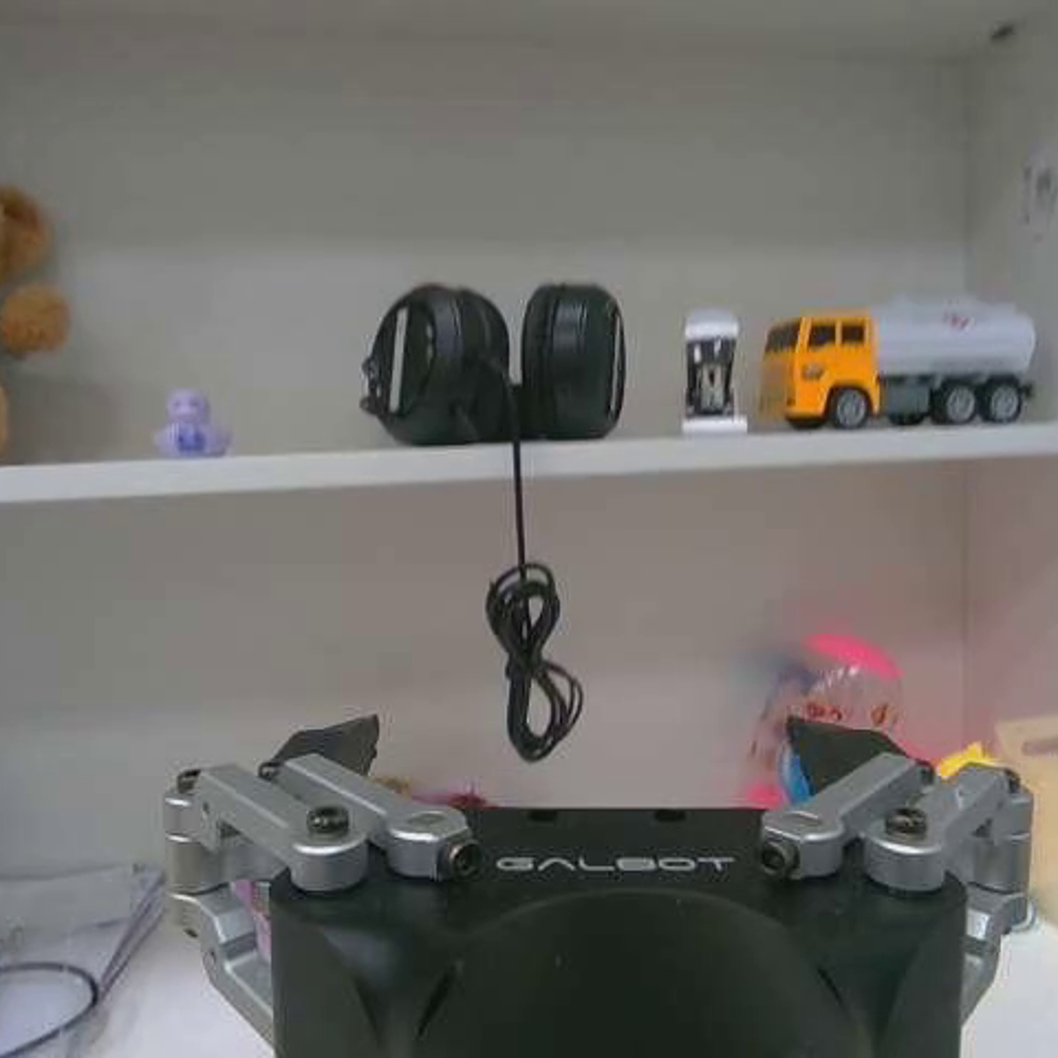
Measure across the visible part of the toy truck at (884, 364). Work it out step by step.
Actual size ≈ 20.2 cm
Endpoints: (764, 369), (1032, 358)
Size in pixels = √((1032 − 764)² + (369 − 358)²) = 268 px
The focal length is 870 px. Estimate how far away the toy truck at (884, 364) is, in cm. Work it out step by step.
Depth = focal length × actual size ÷ size in pixels = 870 × 20.2 ÷ 268 = 65.6 cm
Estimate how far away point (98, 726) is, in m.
0.68
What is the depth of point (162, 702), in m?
0.69
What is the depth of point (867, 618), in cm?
78.6
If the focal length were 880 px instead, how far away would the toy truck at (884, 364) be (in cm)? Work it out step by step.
Depth = focal length × actual size ÷ size in pixels = 880 × 20.2 ÷ 268 = 66.3 cm
